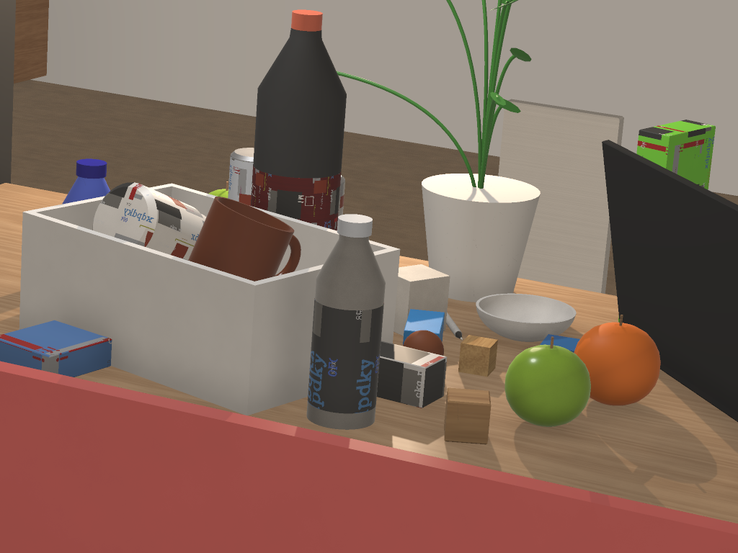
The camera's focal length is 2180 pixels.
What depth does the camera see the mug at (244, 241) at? The mug at (244, 241) is at a depth of 6.5 ft.
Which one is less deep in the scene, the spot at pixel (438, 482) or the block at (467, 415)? For the spot at pixel (438, 482) versus the block at (467, 415), closer to the camera is the spot at pixel (438, 482).
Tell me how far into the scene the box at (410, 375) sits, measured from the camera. The estimated depth of the box at (410, 375) from the camera is 6.5 ft.
